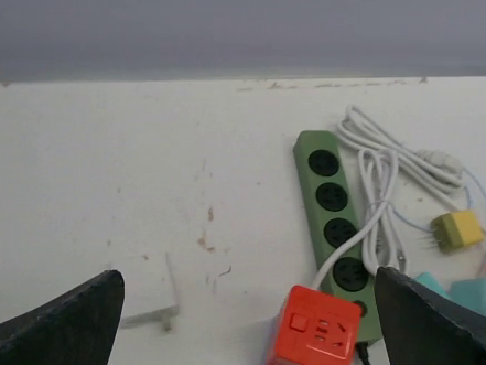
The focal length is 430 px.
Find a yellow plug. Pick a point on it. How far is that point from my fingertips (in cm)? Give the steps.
Where the fingertips would meet: at (249, 276), depth ≈ 14.8 cm
Yellow plug: at (456, 229), depth ≈ 47.8 cm
Ahead = object depth - fingertip depth = 47.8 - 14.8 = 33.0 cm
Right of the fingertips ≈ 21.2 cm
Down from the fingertips ≈ 0.3 cm
Total distance = √(ahead² + right² + down²) = √(33.0² + 21.2² + 0.3²) = 39.2 cm
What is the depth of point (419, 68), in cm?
66.7
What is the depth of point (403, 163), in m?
0.525
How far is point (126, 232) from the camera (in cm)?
43.8
